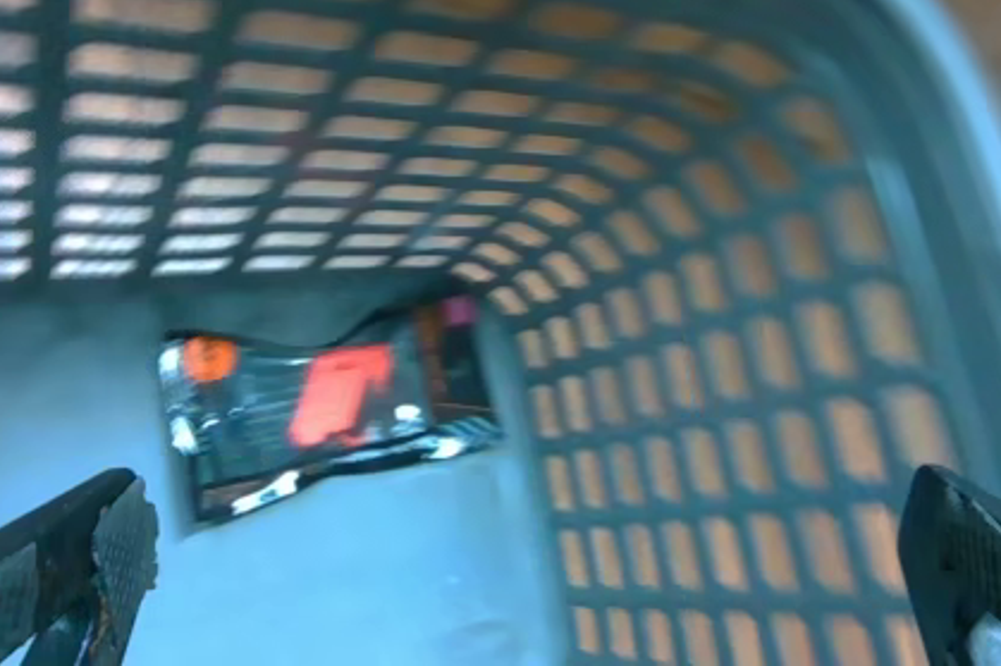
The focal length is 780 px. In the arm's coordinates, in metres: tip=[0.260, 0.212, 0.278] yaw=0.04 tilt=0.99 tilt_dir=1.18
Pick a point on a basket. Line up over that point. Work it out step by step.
Basket: pixel (228, 70)
Where the gripper would land: (161, 547)
Offset right in the image ≈ -0.030 m (measured parallel to the ground, though from here the point appears right of the landing spot)
Offset up in the image ≈ 0.114 m
Image right, in the arm's axes = (cos(yaw), sin(yaw)) = (cos(0.04), sin(0.04)) = (0.999, 0.040)
Image up, in the arm's axes = (-sin(yaw), cos(yaw)) = (-0.040, 0.999)
Move = offset right × image right + offset up × image up = -0.030 × (0.999, 0.040) + 0.114 × (-0.040, 0.999) = (-0.035, 0.113) m
Goal = tip + move = (0.260, 0.212) + (-0.035, 0.113) = (0.225, 0.325) m
Length of the move = √((-0.035)² + 0.113²) = 0.118 m
Lined up before the move (within 0.02 m)? 0.118 ≥ 0.02, so no
